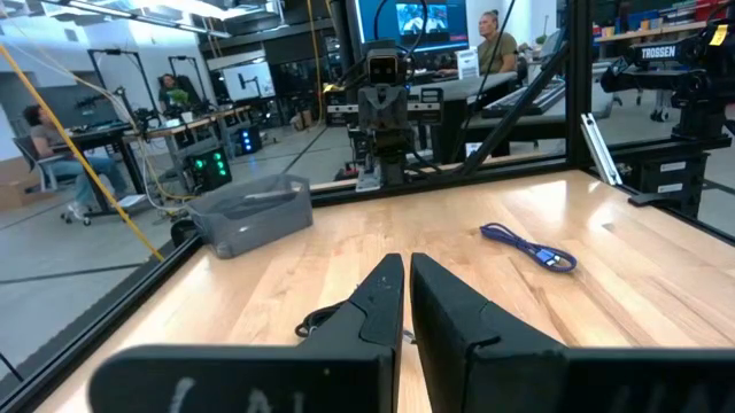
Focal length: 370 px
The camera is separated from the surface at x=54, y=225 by 4.31 meters.
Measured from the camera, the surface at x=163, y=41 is 5.03 meters away.
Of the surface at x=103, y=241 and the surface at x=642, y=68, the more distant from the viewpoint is the surface at x=103, y=241.
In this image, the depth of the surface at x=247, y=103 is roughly 5.37 meters.
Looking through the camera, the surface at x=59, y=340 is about 2.00 meters away.
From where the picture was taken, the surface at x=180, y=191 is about 4.53 meters away.
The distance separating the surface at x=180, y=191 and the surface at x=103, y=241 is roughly 1.19 meters.
